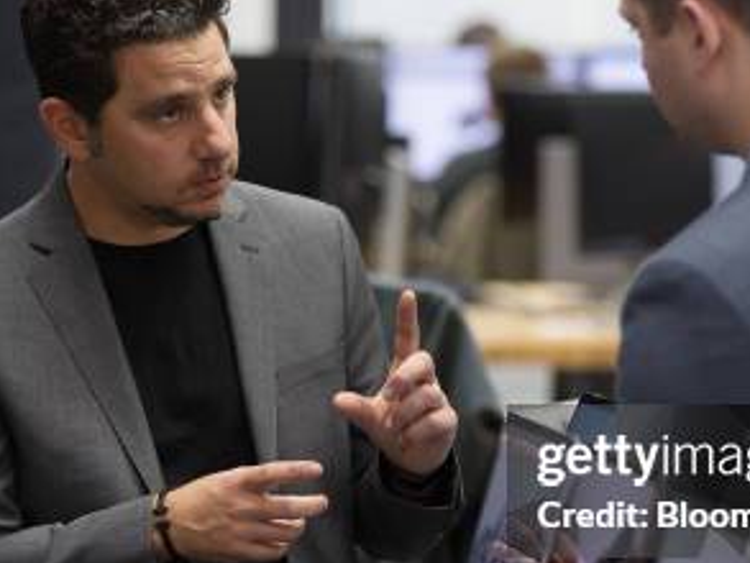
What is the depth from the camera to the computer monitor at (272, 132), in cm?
471.5
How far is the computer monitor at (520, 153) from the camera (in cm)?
680.9
